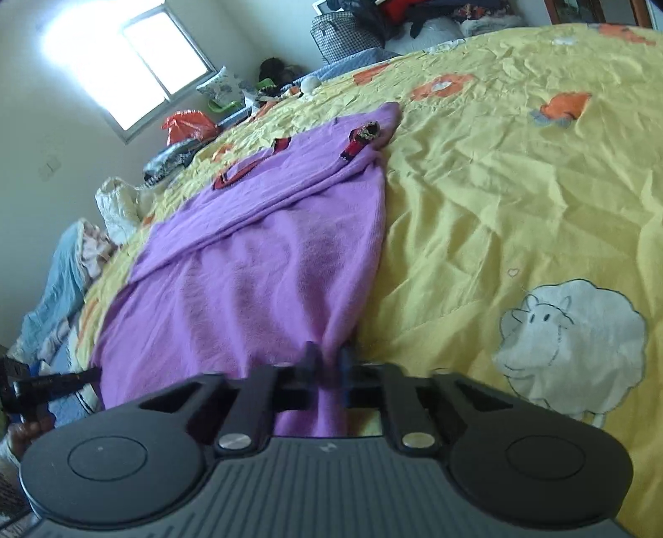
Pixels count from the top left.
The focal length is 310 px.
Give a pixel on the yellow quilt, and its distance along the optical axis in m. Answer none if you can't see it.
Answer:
column 520, row 184, 0.169 m
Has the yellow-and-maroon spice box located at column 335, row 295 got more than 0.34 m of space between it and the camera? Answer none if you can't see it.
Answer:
none
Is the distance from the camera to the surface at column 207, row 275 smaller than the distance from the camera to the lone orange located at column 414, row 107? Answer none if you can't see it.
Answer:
none
